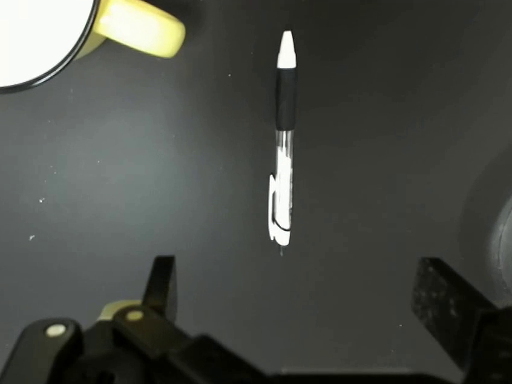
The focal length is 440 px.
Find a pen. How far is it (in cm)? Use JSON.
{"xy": [281, 179], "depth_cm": 27.7}
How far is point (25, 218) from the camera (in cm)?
29.2
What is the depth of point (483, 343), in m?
0.096
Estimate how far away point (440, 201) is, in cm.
29.2
